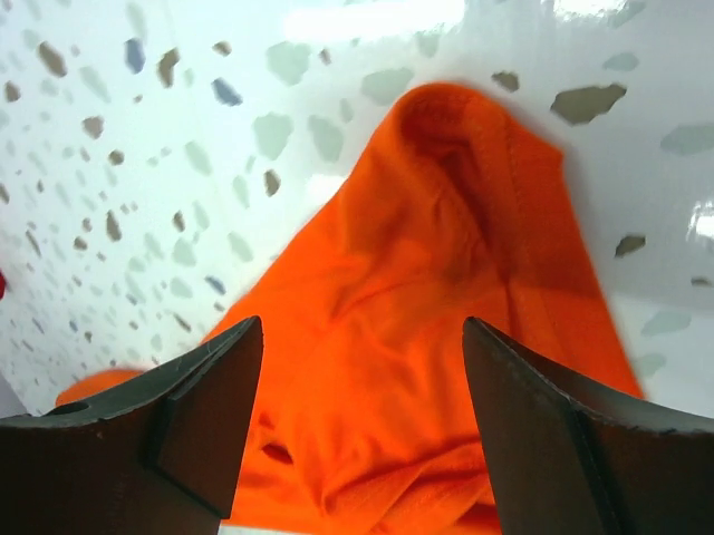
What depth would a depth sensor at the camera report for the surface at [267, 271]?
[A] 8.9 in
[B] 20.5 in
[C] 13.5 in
A
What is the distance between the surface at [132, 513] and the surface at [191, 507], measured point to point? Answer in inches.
0.8 in
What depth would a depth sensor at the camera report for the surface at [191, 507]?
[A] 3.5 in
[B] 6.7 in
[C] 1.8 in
A
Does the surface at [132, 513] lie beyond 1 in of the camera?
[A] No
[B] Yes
B
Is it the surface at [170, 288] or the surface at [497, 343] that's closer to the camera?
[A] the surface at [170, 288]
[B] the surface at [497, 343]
B
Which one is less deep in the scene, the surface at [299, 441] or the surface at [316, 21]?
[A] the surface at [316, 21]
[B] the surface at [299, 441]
A
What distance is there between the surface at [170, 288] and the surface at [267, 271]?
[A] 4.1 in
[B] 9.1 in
A
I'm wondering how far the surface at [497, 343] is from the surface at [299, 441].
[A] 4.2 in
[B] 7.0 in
B
